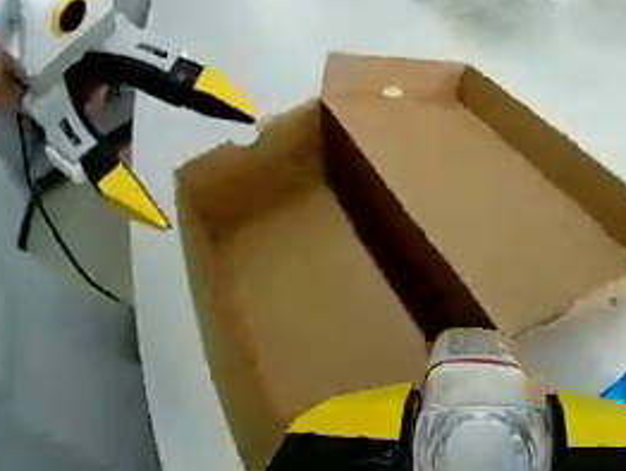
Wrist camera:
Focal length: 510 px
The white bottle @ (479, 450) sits 9.2 centimetres from the camera.
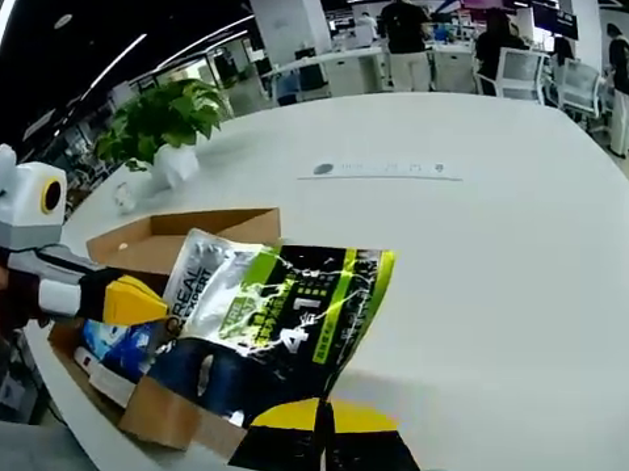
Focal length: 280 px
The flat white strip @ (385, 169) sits 46.6 centimetres from the camera.
